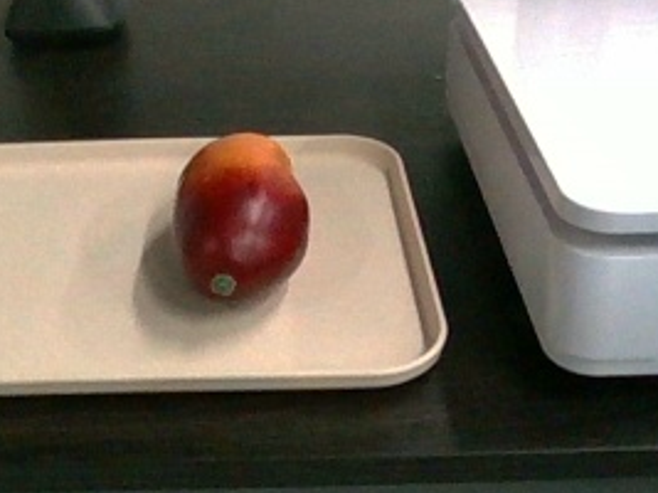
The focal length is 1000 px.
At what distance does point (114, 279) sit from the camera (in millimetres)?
479

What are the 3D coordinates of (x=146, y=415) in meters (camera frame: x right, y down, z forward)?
(-0.074, 0.069, 0.403)

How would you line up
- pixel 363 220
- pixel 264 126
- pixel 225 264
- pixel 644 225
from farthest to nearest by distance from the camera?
1. pixel 264 126
2. pixel 363 220
3. pixel 225 264
4. pixel 644 225

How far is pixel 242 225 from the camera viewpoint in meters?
0.437

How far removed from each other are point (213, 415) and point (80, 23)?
0.445 m

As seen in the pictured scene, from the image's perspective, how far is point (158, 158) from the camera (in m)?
0.584

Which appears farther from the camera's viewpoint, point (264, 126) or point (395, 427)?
point (264, 126)

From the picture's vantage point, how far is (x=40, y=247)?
1.654 feet

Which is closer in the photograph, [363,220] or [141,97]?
[363,220]

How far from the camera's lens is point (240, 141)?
19.20 inches

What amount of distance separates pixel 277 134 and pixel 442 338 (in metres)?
0.237

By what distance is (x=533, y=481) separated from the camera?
1.272 ft

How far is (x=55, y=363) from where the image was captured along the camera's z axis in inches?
16.80

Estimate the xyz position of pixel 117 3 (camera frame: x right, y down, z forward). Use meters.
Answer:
(-0.169, -0.194, 0.776)

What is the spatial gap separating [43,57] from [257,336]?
38.8cm

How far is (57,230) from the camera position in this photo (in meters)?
0.518

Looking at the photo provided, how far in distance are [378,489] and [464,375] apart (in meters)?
0.062

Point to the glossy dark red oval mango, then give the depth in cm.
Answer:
(242,215), 43.9 cm
